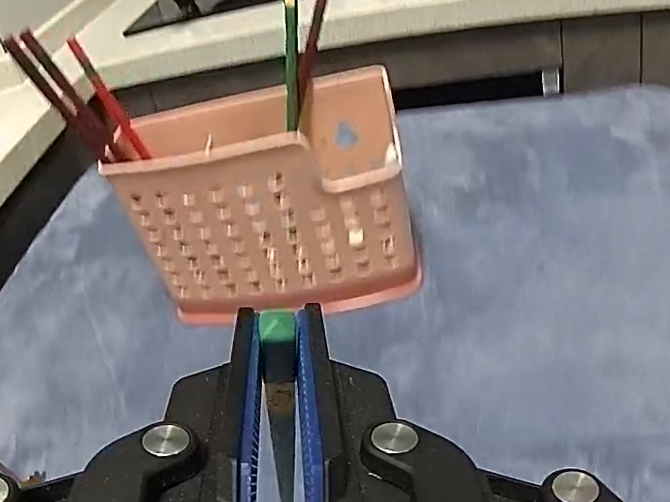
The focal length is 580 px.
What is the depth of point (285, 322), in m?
0.12
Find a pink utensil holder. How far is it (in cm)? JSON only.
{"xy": [242, 210], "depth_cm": 36.2}
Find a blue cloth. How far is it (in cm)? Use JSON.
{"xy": [618, 312], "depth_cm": 33.0}
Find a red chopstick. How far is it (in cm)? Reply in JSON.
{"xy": [107, 97], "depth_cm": 39.5}
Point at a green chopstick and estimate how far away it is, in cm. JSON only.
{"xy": [289, 67], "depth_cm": 36.4}
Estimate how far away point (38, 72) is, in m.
0.33
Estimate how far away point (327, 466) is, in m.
0.07
